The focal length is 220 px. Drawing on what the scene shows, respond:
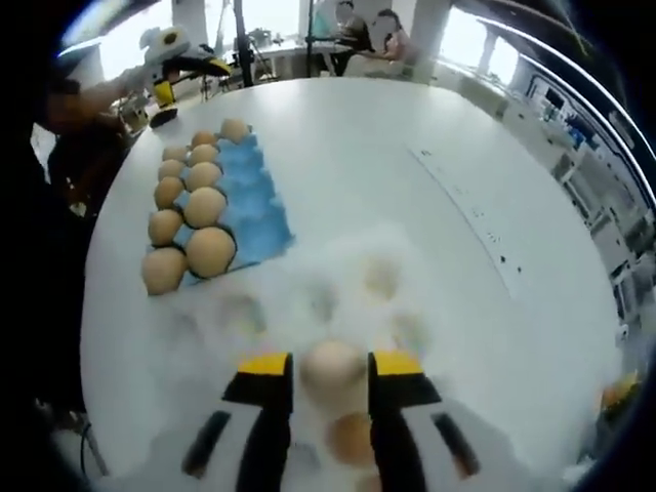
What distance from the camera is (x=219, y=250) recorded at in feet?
0.469

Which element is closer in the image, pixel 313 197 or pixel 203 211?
pixel 203 211

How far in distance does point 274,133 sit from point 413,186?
0.228 m

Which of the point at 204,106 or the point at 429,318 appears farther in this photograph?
the point at 204,106

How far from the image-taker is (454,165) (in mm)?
290

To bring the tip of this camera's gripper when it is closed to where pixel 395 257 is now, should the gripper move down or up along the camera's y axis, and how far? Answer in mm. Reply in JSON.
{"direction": "up", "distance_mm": 51}

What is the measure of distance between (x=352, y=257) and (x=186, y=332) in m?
0.139

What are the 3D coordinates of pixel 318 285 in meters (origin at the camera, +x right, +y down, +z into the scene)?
(-0.008, 0.023, 0.146)

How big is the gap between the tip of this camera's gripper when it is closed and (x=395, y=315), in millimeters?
40

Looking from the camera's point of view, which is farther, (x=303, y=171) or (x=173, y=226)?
(x=303, y=171)

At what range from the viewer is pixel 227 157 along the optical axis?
0.215 meters

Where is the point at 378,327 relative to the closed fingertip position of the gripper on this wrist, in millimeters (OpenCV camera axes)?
(21, -5, 9)

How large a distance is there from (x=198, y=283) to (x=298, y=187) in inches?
5.92

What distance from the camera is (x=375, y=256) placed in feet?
0.544

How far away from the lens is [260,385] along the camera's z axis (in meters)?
0.070

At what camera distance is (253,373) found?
0.079 meters

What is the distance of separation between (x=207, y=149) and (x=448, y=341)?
31.9cm

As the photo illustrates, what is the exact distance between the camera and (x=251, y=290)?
0.467 ft

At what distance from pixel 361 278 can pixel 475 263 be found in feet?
0.462

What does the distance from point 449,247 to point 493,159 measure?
321 millimetres

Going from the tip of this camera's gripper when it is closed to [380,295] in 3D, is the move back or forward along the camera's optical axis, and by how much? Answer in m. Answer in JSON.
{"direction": "forward", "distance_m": 0.022}

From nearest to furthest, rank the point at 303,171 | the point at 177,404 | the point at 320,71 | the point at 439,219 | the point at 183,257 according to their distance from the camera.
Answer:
the point at 177,404 < the point at 183,257 < the point at 439,219 < the point at 303,171 < the point at 320,71

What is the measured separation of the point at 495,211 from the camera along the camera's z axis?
243mm

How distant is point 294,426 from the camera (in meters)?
0.099

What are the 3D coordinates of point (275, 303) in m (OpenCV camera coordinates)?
(-0.037, 0.034, 0.139)

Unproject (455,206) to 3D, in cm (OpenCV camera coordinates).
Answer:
(16.0, -5.9, 23.7)

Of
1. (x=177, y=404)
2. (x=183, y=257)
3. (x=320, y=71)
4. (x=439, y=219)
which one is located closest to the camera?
(x=177, y=404)
